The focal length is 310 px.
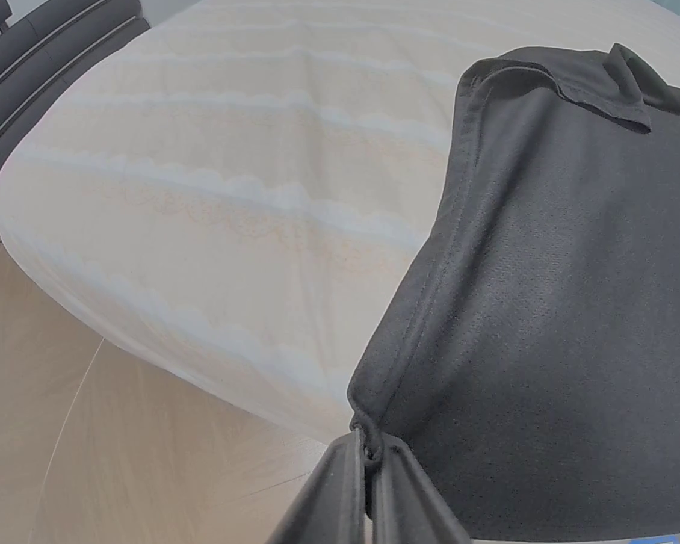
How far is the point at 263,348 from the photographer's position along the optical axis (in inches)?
5.17

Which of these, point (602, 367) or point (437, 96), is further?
point (437, 96)

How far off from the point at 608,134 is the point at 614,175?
0.046m

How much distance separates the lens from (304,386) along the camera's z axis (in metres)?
0.125

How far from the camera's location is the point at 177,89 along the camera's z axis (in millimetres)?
232

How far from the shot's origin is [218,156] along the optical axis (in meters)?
0.180

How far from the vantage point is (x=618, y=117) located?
0.164m

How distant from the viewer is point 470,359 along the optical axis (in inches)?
4.51

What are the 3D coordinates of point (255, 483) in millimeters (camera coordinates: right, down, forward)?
(-147, 348, 448)

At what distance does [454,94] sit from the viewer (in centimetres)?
19.1

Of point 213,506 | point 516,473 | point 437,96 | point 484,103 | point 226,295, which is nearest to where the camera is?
point 516,473

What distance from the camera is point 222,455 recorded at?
0.472 m

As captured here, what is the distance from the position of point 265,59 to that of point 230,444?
0.546 m

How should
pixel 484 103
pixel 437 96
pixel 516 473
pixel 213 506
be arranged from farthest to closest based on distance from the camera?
pixel 213 506, pixel 437 96, pixel 484 103, pixel 516 473

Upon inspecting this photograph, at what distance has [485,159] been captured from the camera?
6.01 inches

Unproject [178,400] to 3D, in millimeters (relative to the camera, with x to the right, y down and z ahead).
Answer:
(-302, 233, 519)

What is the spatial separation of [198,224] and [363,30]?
243mm

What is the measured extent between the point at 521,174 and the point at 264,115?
0.534 ft

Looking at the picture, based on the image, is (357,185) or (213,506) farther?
(213,506)

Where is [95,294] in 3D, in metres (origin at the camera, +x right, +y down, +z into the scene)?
(-0.156, 0.013, 0.171)

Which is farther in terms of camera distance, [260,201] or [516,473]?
[260,201]

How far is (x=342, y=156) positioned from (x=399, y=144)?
3.4 centimetres

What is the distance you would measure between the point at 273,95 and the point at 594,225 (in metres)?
0.218
